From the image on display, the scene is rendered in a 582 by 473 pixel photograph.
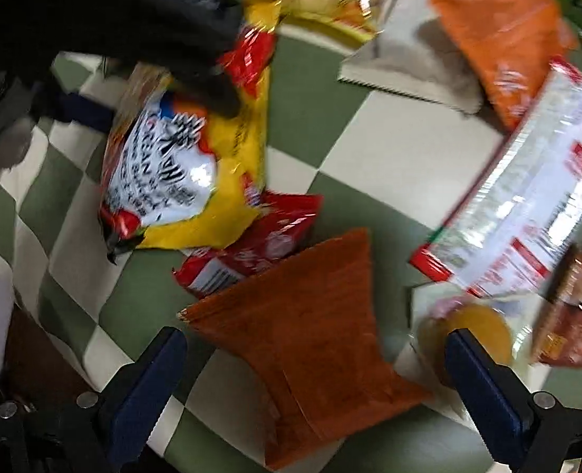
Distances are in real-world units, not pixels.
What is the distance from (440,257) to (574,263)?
0.07 m

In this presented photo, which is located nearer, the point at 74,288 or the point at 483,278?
the point at 483,278

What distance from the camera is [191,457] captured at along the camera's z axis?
0.15 m

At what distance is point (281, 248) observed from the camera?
152 millimetres

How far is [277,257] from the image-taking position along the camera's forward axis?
0.15 meters

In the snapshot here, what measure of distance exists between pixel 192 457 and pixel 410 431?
12.4cm

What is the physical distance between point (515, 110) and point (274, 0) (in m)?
0.16

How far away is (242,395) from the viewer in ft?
0.50

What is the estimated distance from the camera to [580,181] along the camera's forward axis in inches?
4.54

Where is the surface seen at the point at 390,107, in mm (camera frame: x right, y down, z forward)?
(48, -63, 145)

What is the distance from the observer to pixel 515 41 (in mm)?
127

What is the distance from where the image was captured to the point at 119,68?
0.680 feet

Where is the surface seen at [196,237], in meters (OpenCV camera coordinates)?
(-0.047, 0.001, 0.158)

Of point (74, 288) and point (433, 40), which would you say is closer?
point (433, 40)

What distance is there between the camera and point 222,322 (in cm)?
15.2

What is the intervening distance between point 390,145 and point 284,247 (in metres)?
0.07
